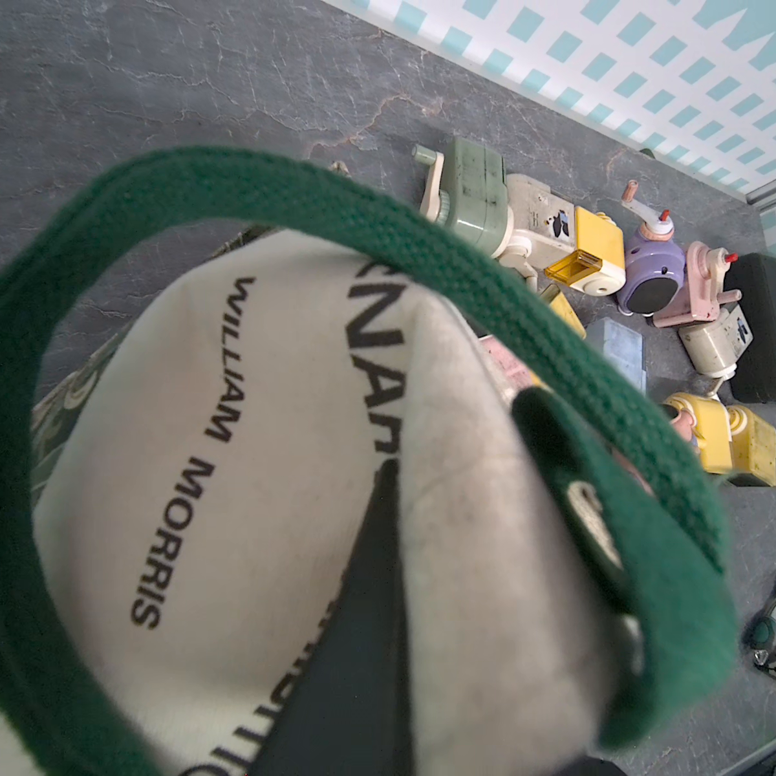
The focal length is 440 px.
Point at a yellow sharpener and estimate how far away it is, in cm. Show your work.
Pixel: (588, 270)
Edges: (578, 289), (612, 220)
Apparent span = √((612 − 578)² + (289 − 220)²) = 77 px
Physical span ≈ 7.7 cm
Depth = focal length × physical span / apparent span = 440 × 7.7 / 77 = 44.0 cm
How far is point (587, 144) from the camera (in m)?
0.579
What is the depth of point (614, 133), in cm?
60.9
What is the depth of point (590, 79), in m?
0.528
